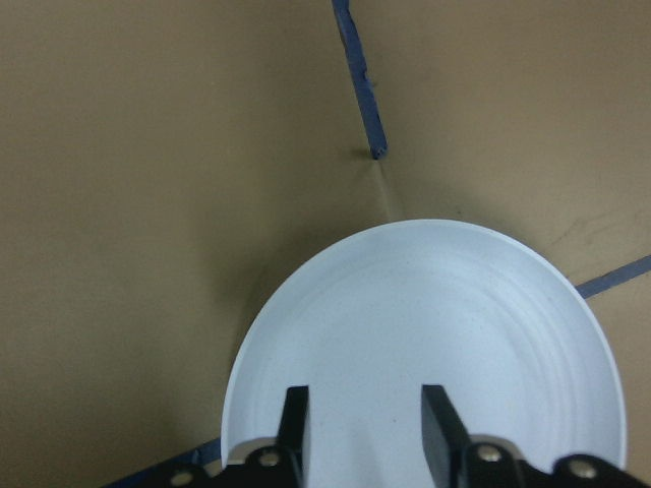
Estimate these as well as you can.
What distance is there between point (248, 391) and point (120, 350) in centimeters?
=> 6.7 centimetres
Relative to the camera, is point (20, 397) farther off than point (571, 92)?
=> no
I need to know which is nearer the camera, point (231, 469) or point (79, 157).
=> point (231, 469)
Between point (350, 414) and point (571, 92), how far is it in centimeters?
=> 24.4 centimetres
